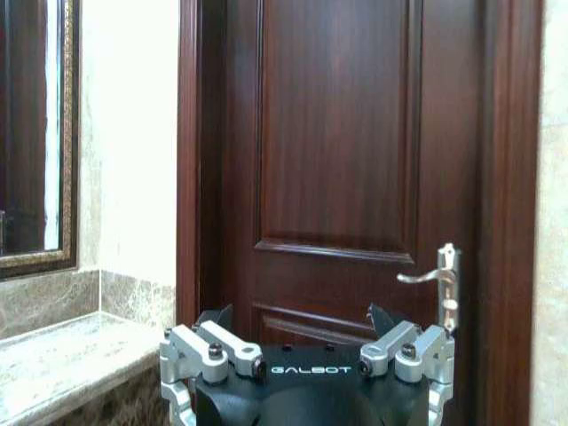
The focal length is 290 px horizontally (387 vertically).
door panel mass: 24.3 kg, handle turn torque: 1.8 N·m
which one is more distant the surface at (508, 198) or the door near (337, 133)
the door near (337, 133)
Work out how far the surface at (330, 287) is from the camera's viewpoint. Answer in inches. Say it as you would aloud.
twenty-nine inches
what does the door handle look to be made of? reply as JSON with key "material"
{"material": "metal"}
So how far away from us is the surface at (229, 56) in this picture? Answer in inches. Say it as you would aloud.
thirty-five inches
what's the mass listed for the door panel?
The door panel mass is listed as 24.3 kg.
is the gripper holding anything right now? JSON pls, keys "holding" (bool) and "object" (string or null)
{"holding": false, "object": null}
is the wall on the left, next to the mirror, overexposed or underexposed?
It looks overexposed, with the upper part washed out to near white.
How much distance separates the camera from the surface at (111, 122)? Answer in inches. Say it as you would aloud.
thirty-nine inches
